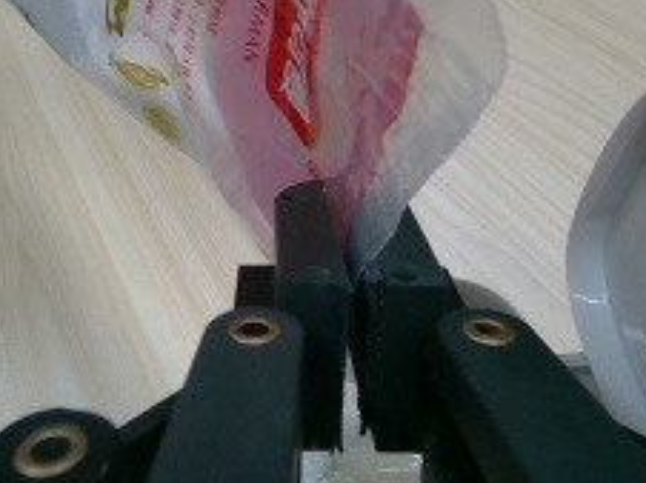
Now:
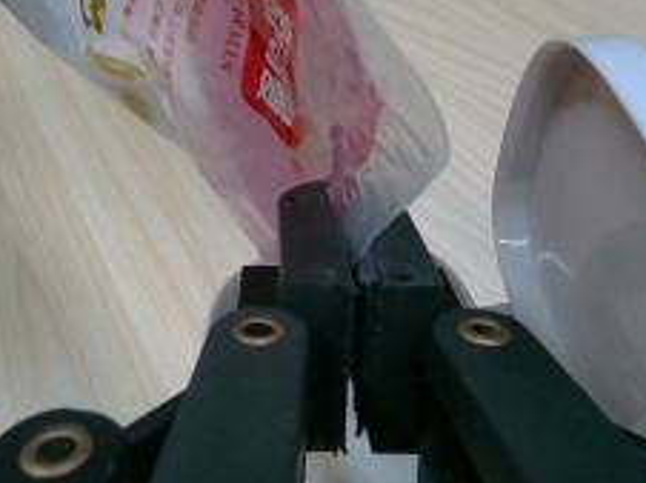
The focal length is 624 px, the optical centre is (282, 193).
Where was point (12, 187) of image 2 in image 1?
[16, 180]
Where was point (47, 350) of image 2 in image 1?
[54, 359]
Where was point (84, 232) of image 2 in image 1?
[92, 233]
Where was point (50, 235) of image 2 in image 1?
[56, 234]
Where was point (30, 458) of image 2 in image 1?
on the gripper
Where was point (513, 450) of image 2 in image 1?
on the gripper
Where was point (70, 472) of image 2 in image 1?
on the gripper
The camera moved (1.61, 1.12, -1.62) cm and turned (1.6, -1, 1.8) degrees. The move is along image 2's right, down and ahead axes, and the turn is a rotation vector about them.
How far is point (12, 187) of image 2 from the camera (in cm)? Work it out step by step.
Match in image 1: (16, 180)
Lens distortion: small
Without the rotation = (16, 180) rotated by (-1.6, 1, -1.8) degrees = (29, 206)
Disparity in y = 206 - 187 = 19 px
Pixels from centre = 206 - 193 = 13 px
Depth = (focal length * move down - pixels from centre * move ahead) / disparity = (624 * 1.12 - 13 * (-1.62)) / 19 = (698.88 - (-21.06)) / 19 = 719.94 / 19 = 37.9 cm
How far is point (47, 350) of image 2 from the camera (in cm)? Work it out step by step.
Match in image 1: (54, 359)
Lens distortion: small
Without the rotation = (54, 359) rotated by (-1.6, 1, -1.8) degrees = (70, 384)
Disparity in y = 384 - 350 = 34 px
Pixels from centre = 384 - 193 = 191 px
Depth = (focal length * move down - pixels from centre * move ahead) / disparity = (624 * 1.12 - 191 * (-1.62)) / 34 = (698.88 - (-309.42)) / 34 = 1008.3 / 34 = 29.7 cm
